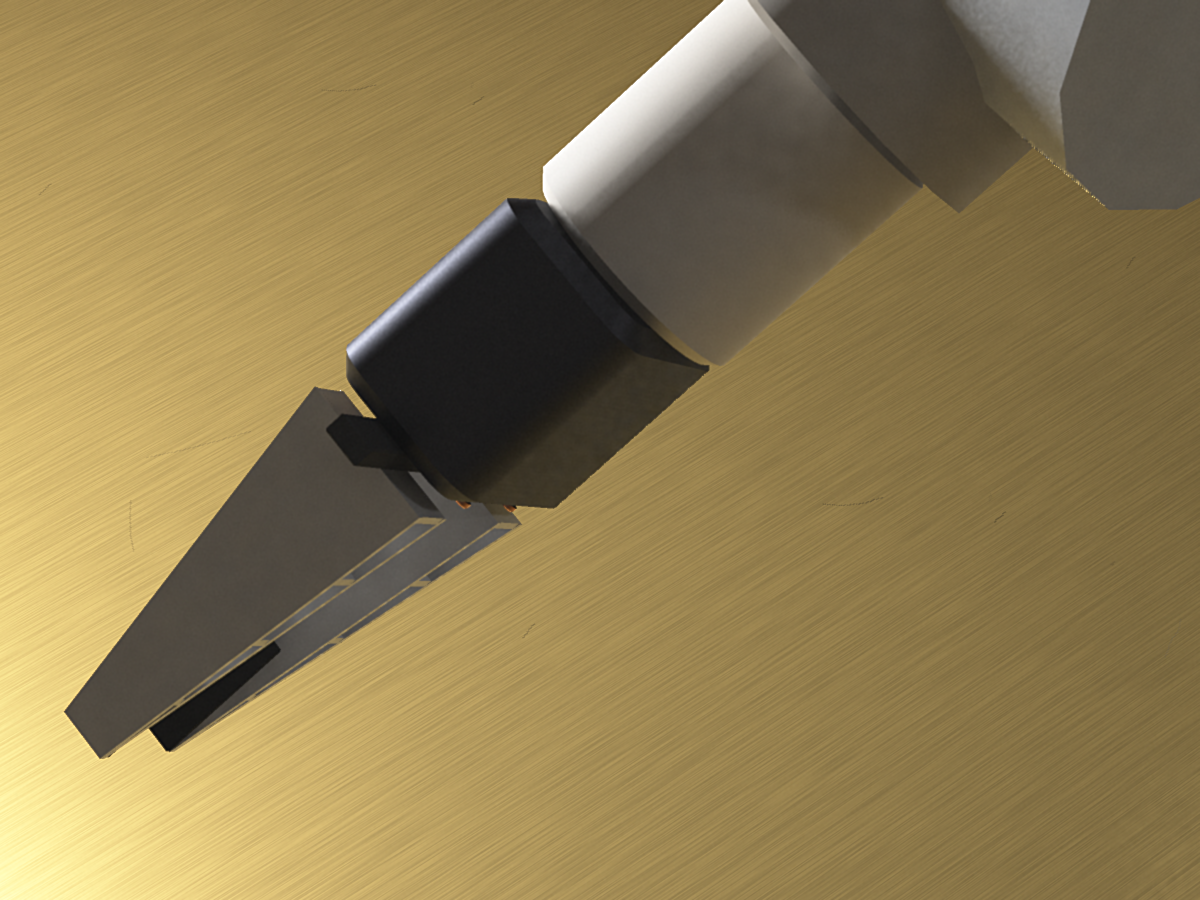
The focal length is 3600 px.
What's the distance from my viewpoint to the surface at column 145, row 127?
Roughly 1.54 m
Estimate the camera's range to the surface at column 1156, row 123.
Roughly 0.78 m
What distance separates the surface at column 518, row 466 from the surface at column 163, row 555?
Roughly 0.58 m
